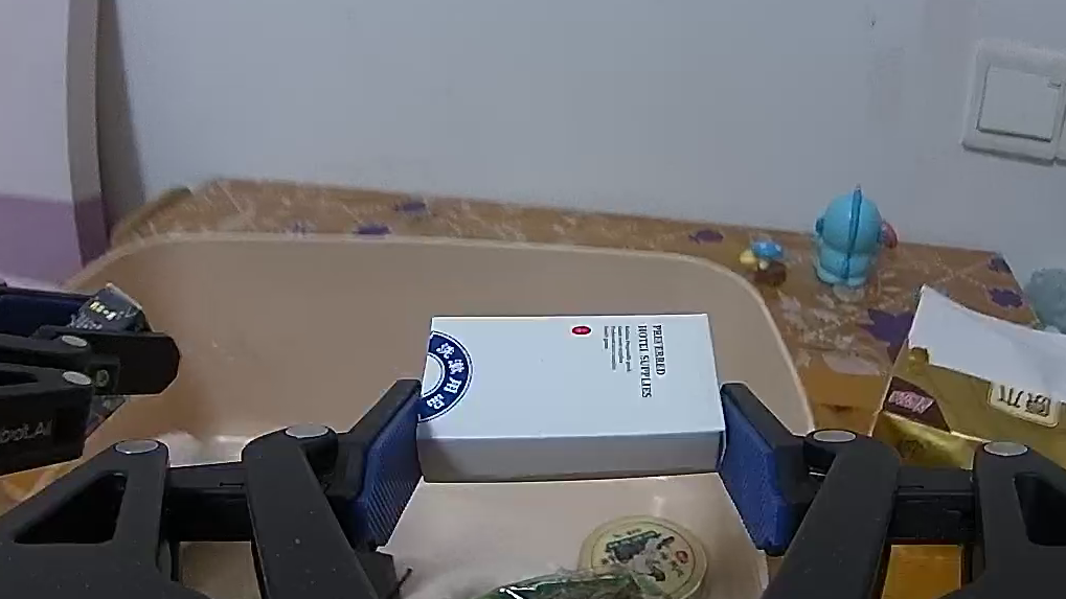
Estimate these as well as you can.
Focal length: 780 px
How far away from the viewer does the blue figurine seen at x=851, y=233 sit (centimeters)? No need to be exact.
52
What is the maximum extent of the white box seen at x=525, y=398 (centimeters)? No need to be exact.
5
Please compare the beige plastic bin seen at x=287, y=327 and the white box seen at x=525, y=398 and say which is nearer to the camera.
white box
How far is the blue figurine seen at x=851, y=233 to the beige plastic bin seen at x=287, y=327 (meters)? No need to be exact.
0.37
